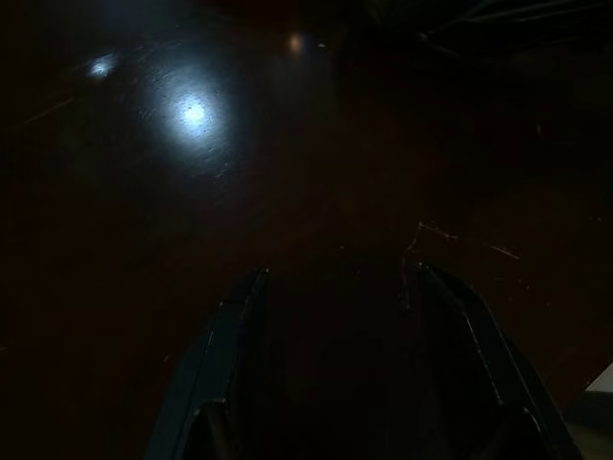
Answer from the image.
Question: How much distance separates the camera from point [230, 332] (centimeters)? Just the number.
Answer: 8.0

Question: Find the distance between point [314, 216] and the camera. Answer in centimeters. Just the number.
Answer: 15.2

Question: Distance of point [183, 218] from the lens (centimeters)? Just the number.
Answer: 14.6

Question: In three-dimensional space, how far apart are point [314, 216] and point [183, 218] (centimeters)? Just the number.
Answer: 5.0

